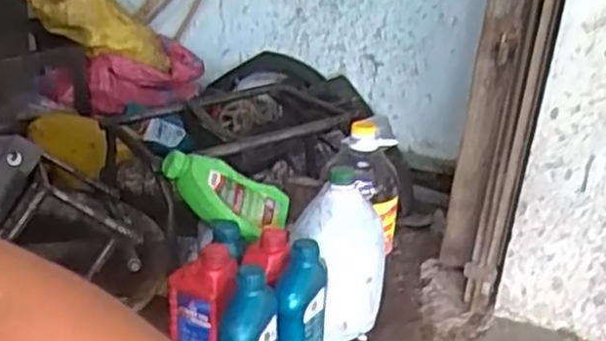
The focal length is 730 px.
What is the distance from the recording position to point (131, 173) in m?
1.541

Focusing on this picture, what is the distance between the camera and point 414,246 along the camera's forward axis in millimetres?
1650

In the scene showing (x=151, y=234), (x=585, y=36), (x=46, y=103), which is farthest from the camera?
(x=46, y=103)

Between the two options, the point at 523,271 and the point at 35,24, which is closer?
the point at 523,271

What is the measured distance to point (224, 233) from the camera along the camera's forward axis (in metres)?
1.187

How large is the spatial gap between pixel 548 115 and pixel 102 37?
1.133 meters

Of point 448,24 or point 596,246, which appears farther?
point 448,24

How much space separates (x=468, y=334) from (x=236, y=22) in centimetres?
112.4

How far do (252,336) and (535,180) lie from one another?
581 millimetres

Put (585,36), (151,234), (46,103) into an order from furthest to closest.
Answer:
1. (46,103)
2. (151,234)
3. (585,36)

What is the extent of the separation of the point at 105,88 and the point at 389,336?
1033 mm

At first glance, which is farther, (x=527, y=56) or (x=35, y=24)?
(x=35, y=24)

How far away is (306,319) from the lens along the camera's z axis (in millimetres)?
1130

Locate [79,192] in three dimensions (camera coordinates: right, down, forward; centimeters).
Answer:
(-40.5, 4.0, 132.7)

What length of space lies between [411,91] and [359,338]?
86.3 cm

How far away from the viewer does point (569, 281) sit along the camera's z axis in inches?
50.41

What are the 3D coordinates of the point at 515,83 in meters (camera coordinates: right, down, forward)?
(0.368, -0.151, 1.260)

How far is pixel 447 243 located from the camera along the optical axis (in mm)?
1467

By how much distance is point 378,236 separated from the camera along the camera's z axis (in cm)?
125.4

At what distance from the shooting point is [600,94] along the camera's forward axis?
1178mm

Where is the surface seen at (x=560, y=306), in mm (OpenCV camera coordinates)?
(471, 248, 1304)

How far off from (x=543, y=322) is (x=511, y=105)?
409 mm

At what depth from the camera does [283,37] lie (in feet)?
6.642
